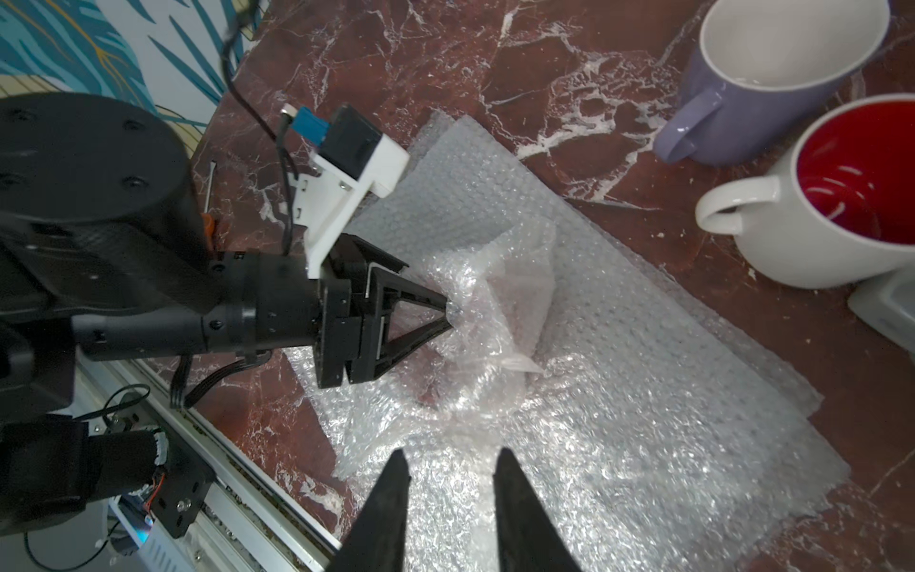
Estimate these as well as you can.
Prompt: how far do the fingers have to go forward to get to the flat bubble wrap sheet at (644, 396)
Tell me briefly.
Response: About 12.1 cm along the axis.

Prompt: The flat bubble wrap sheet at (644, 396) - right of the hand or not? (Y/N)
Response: Y

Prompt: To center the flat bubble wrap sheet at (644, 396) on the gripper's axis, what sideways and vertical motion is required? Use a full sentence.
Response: It's 14.7 cm right and 9.4 cm down in the gripper's frame.

